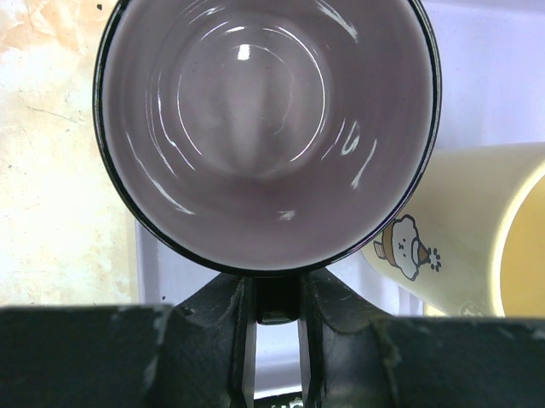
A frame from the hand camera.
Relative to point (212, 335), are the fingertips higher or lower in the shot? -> Higher
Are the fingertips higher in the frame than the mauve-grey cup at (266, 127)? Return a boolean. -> False
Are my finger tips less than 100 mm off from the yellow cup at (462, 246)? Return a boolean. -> True
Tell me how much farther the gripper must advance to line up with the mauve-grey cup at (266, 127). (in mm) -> Approx. 23 mm
